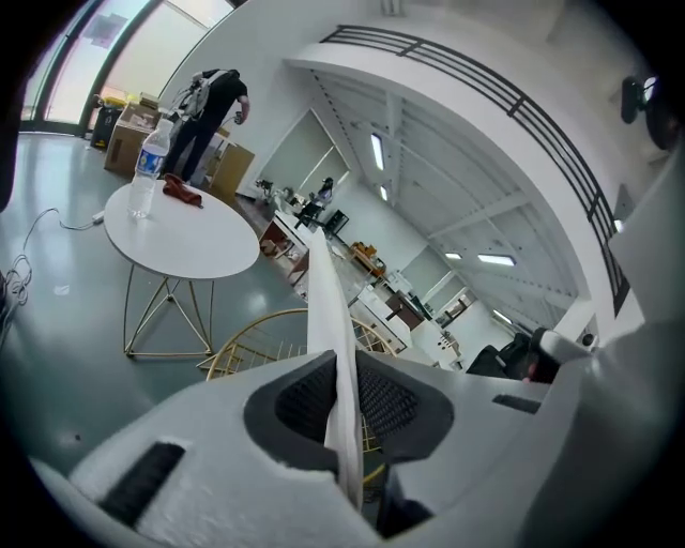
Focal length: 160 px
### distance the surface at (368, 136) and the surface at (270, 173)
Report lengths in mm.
2549 millimeters.

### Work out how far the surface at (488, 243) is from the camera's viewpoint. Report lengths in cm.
273.0 centimeters.

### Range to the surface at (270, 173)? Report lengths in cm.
348.7 centimeters.

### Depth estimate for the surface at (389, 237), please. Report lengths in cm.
515.6 centimeters.

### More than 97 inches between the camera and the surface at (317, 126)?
Yes.

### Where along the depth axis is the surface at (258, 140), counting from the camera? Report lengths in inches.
95.4 inches.

